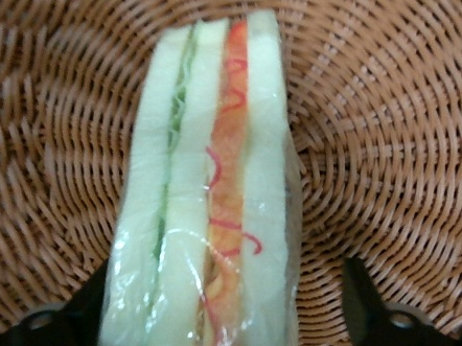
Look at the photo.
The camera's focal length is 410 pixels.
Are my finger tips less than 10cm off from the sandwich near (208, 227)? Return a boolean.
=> True
